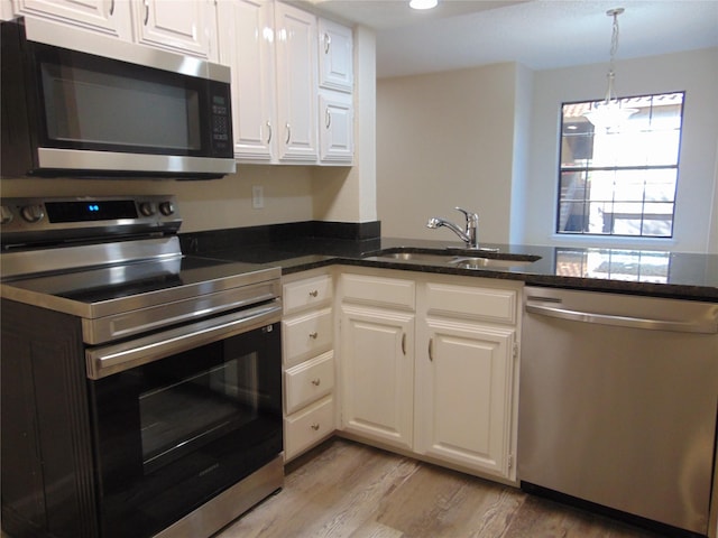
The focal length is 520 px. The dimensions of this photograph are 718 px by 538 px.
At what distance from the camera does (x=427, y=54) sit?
14.8 feet

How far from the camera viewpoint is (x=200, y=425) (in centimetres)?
172

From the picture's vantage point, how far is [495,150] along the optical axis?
505 cm

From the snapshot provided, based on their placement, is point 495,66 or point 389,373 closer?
point 389,373

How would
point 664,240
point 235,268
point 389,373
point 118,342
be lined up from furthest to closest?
point 664,240 > point 389,373 > point 235,268 > point 118,342

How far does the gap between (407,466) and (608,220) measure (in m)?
4.01

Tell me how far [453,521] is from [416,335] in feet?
2.34

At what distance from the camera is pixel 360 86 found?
2.84 meters

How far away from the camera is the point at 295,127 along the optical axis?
8.11 ft

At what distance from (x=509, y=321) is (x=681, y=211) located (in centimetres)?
378

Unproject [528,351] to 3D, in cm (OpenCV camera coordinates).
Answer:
(63, 31, 193)

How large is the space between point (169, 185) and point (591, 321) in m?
1.77

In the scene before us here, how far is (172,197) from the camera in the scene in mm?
2133

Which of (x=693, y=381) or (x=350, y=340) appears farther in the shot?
(x=350, y=340)

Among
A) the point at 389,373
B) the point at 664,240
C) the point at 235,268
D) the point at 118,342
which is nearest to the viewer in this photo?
the point at 118,342

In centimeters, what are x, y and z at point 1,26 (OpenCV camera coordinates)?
(-98, -67, 143)

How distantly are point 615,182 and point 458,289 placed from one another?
393 cm

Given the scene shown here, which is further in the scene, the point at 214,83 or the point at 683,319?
the point at 214,83

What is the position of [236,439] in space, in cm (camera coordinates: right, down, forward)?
(-44, 61, 185)

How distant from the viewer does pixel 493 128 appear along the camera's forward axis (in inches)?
198

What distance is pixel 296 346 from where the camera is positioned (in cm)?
217

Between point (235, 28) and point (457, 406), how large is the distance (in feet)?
5.92

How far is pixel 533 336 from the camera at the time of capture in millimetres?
1914
